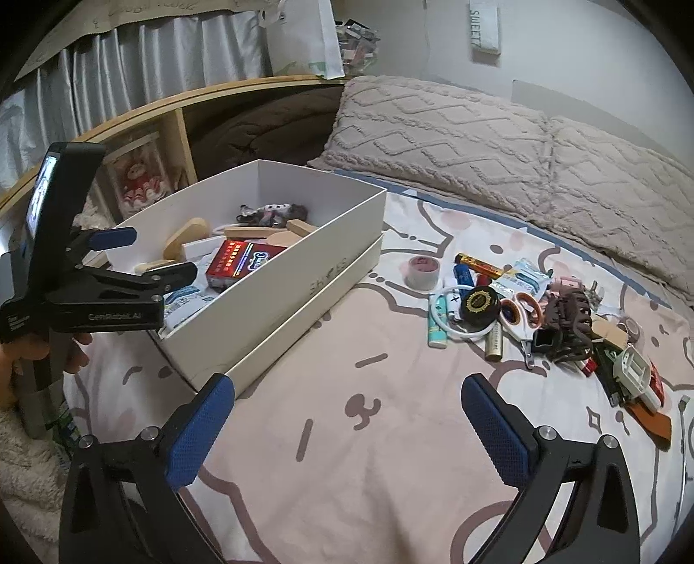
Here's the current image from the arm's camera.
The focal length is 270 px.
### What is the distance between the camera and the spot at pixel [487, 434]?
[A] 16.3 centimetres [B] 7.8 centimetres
[B]

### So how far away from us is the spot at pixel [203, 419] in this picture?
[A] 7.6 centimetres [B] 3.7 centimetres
[A]

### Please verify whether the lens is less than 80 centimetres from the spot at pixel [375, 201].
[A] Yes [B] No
[A]

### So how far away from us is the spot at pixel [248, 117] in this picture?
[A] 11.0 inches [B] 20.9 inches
[B]

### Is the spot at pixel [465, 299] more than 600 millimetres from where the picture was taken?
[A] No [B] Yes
[A]

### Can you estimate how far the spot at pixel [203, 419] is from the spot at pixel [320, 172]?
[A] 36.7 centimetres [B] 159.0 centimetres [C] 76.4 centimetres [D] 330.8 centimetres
[A]

